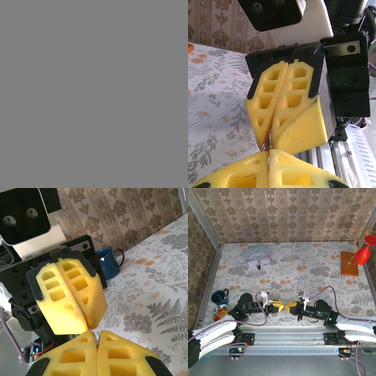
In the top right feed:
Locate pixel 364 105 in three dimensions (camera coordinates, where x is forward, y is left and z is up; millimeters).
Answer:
(157, -66, -9)

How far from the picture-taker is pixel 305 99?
11.0 cm

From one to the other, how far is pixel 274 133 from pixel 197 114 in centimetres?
31.3

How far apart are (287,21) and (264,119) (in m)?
0.077

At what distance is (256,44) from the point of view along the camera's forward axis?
0.718m

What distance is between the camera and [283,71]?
0.133m

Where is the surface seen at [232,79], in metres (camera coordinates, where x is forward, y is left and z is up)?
(0.512, 0.137, 0.040)

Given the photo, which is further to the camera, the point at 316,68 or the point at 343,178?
the point at 343,178

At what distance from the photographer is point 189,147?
0.986 ft

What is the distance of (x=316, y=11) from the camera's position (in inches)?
5.74

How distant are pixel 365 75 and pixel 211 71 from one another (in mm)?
464

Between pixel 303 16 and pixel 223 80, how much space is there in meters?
0.390

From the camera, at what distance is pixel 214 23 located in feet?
2.248

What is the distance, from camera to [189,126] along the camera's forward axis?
1.109ft

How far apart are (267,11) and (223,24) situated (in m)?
0.620

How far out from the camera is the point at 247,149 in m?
0.327

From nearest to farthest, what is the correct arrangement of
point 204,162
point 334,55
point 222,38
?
point 334,55, point 204,162, point 222,38

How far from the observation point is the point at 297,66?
0.434 ft

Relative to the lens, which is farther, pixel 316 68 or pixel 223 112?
pixel 223 112

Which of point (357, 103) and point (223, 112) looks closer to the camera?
point (357, 103)

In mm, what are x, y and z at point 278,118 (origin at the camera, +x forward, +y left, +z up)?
(109, 2, -14)

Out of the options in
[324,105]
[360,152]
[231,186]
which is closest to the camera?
[231,186]
